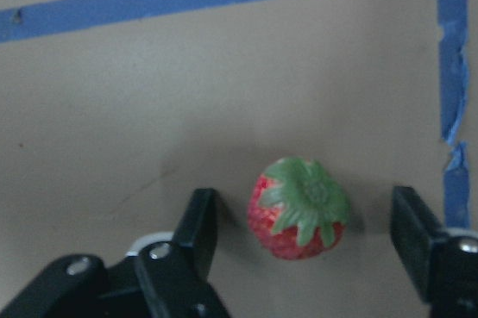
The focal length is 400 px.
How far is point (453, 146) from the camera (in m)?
0.143
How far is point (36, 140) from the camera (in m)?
0.138
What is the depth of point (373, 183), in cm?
14.6
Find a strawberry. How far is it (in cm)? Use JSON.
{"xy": [298, 212], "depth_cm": 12.5}
